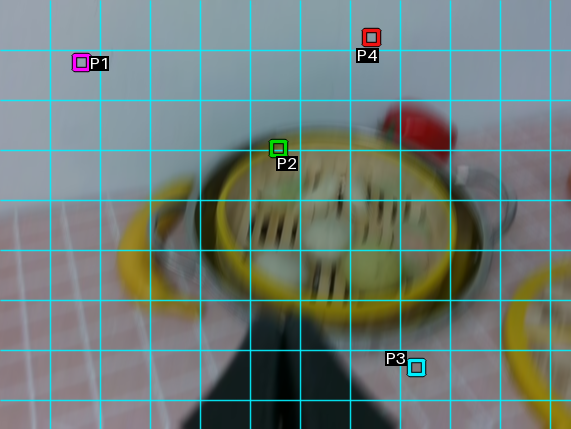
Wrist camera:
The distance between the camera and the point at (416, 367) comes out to 46.6 cm.
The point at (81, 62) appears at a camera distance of 48.1 cm.
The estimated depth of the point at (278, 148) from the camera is 54.9 cm.
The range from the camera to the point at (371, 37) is 58.0 cm.
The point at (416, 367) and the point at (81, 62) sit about 40.0 cm from each other.
